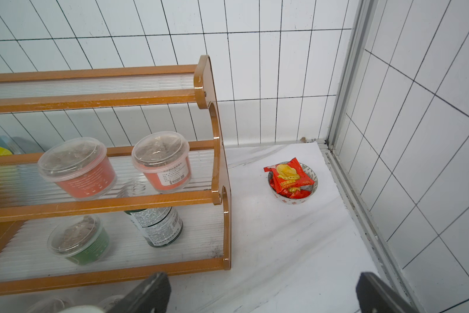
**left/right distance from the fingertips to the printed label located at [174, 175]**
Left by 13.5 cm

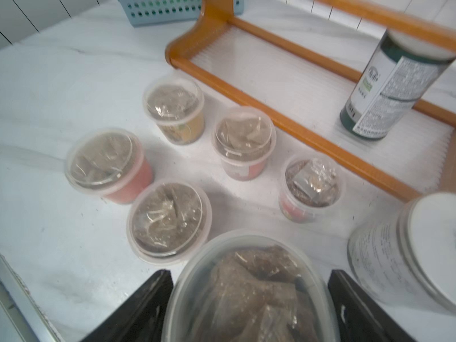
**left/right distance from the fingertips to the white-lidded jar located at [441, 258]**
Right by 13.7 cm

